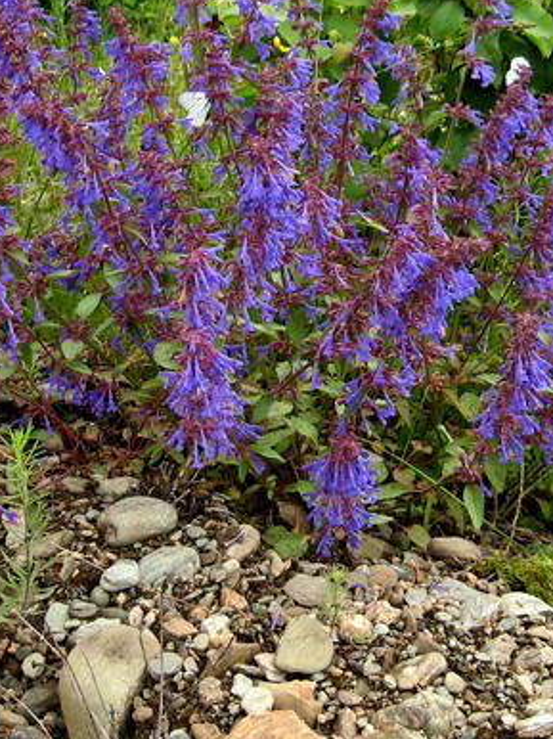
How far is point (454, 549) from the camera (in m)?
2.951
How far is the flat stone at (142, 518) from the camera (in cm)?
274.2
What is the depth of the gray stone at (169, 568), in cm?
265.6
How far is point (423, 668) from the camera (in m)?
2.434
